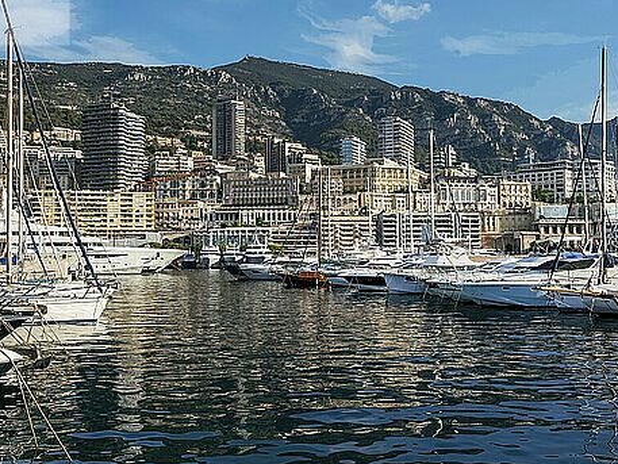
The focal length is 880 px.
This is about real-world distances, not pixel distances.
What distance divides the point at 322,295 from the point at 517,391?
33.6 metres

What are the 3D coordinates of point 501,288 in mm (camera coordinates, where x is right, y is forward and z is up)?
(8586, 39980, -2540)

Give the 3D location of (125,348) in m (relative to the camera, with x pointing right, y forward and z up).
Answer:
(-4.98, 23.79, -3.15)

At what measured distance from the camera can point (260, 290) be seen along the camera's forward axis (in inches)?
2278

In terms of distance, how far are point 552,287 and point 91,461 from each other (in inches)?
1169

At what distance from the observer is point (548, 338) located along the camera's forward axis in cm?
2697

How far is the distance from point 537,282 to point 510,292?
8.05 ft

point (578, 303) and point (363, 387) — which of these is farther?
point (578, 303)

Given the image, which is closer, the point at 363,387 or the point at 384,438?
the point at 384,438

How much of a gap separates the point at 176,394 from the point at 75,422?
283cm

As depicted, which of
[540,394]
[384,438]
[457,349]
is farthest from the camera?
[457,349]

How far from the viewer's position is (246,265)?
255ft

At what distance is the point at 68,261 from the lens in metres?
54.3

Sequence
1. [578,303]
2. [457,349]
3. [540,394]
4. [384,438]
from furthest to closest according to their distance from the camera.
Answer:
[578,303] → [457,349] → [540,394] → [384,438]

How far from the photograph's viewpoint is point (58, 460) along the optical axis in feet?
38.2

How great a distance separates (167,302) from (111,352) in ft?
77.7

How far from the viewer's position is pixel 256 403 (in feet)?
51.1

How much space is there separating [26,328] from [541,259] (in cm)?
3232

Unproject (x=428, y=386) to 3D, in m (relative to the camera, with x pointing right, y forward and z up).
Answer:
(2.37, 17.77, -3.07)

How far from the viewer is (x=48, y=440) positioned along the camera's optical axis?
1277cm

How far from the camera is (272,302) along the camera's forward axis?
4516 centimetres

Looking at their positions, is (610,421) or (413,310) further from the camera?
(413,310)

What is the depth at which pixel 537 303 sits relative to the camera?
38604mm
